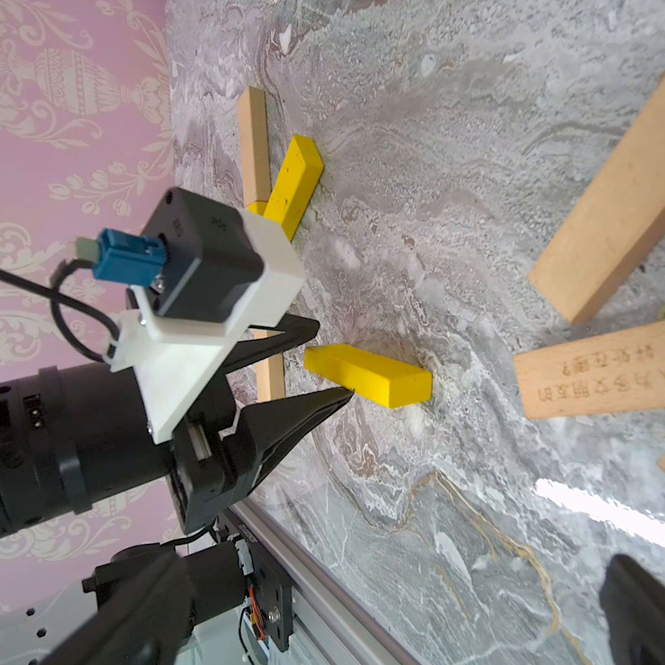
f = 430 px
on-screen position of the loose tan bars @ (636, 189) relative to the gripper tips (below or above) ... above
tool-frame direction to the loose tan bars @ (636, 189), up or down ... up
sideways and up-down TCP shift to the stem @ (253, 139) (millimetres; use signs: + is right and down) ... (-118, -66)
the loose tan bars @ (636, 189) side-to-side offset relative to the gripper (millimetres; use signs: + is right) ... 75
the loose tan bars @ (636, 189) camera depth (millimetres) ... 131
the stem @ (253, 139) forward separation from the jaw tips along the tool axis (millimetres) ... 330
